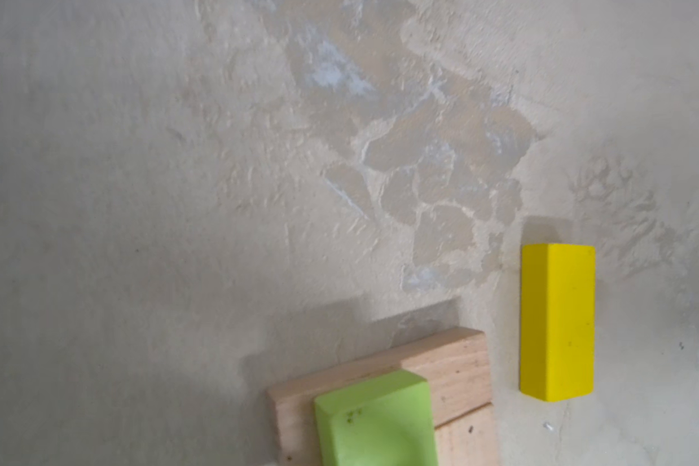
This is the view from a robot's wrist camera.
1. Width of the yellow block please. Report lengths in cm.
about 3.3 cm
2. How far into the scene is the yellow block, counting from the camera? Report lengths in cm.
about 15.4 cm
